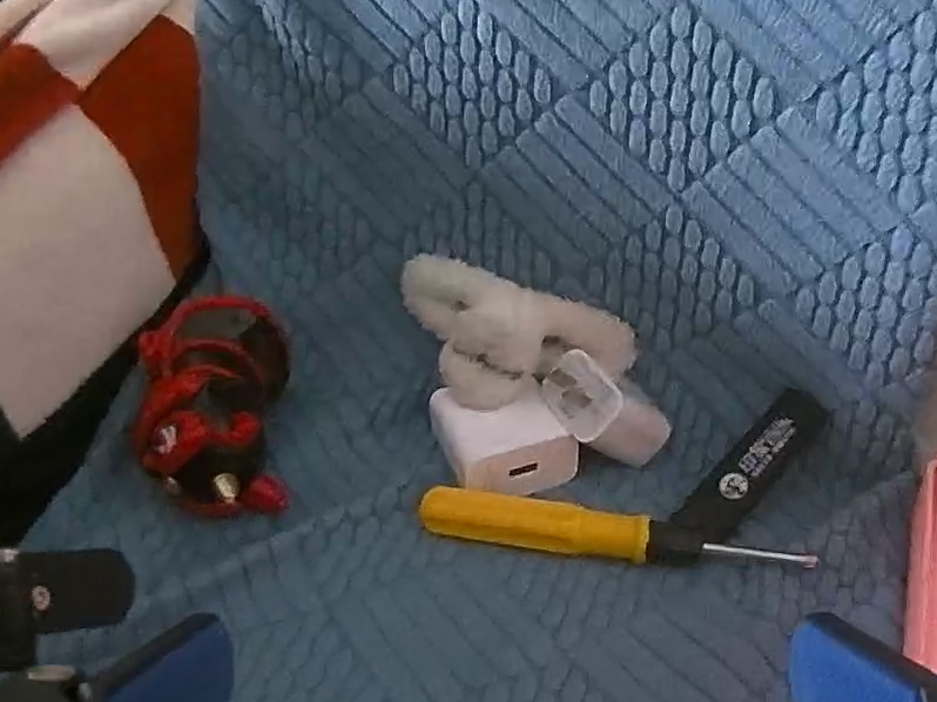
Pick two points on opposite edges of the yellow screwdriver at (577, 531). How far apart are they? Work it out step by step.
Actual size ≈ 15.8 cm
Endpoints: (419, 507), (811, 567)
Size in the image = √((811 - 419)² + (567 - 507)²) = 397 px
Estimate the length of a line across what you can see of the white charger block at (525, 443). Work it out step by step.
Actual size ≈ 5.9 cm
Endpoints: (437, 438), (577, 447)
Size in the image = √((577 - 437)² + (447 - 438)²) = 140 px
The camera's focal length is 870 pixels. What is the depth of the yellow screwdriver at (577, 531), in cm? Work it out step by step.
Depth = focal length · actual size / size in the image = 870 · 15.8 / 397 = 34.6 cm
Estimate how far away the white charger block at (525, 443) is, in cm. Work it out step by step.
Depth = focal length · actual size / size in the image = 870 · 5.9 / 140 = 36.7 cm
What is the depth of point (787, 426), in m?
0.357
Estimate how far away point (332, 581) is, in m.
0.335
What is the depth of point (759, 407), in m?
0.373
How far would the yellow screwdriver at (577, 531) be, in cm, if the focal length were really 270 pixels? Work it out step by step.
Depth = focal length · actual size / size in the image = 270 · 15.8 / 397 = 10.7 cm
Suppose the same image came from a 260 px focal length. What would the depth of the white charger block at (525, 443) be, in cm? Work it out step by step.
Depth = focal length · actual size / size in the image = 260 · 5.9 / 140 = 11.0 cm
